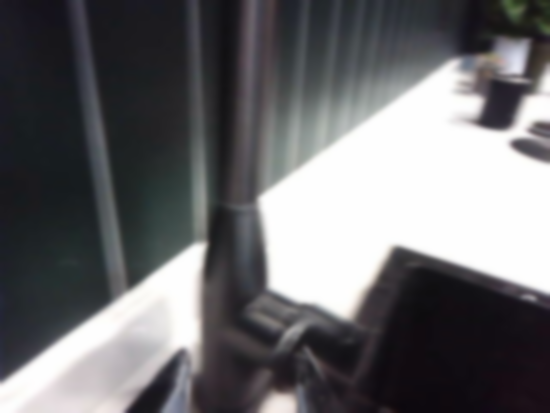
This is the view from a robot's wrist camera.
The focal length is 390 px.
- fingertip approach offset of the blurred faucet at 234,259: 3 in.
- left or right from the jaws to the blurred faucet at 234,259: Left.
